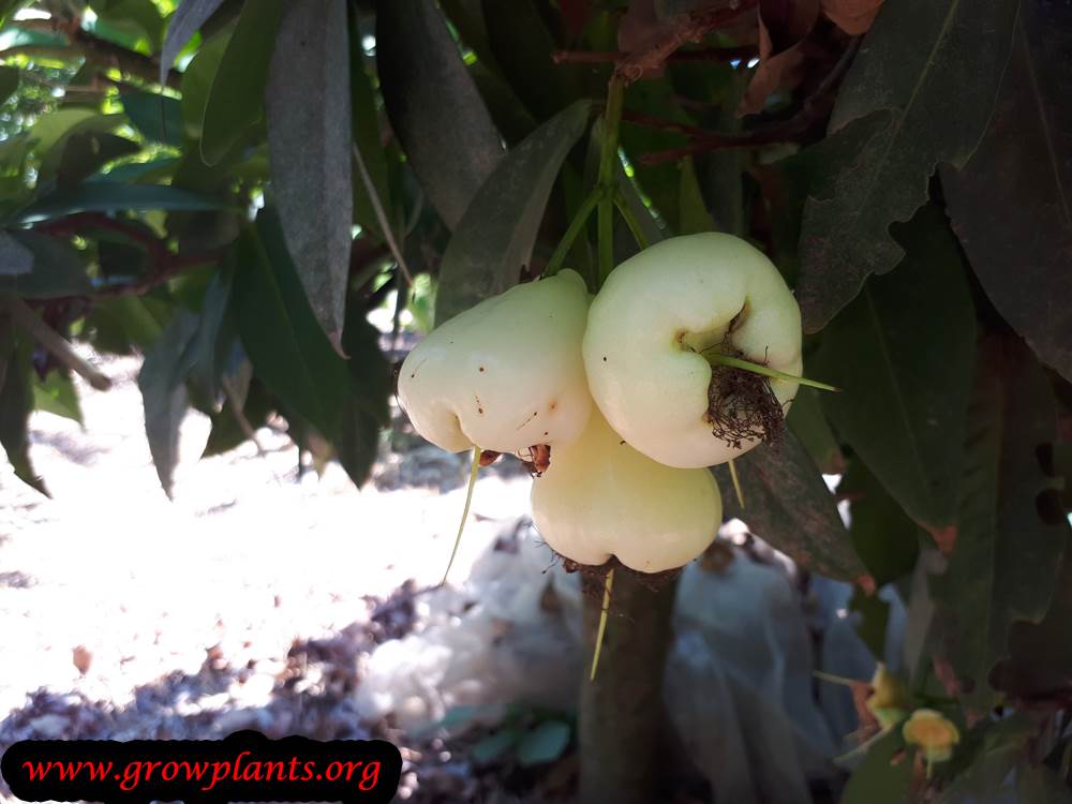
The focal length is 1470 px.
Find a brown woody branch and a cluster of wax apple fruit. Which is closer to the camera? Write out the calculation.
Brown woody branch: pixel (758, 133), depth ≈ 37.8 cm
Cluster of wax apple fruit: pixel (630, 390), depth ≈ 28.2 cm
Comparison: 28.2 < 37.8
Answer: cluster of wax apple fruit
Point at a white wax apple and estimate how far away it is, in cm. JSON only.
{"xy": [676, 336], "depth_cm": 28.3}
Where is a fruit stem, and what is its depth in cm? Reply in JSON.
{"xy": [609, 176], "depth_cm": 32.5}
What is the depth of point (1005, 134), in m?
0.359
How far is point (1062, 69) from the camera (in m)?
0.361
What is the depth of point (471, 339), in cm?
29.8
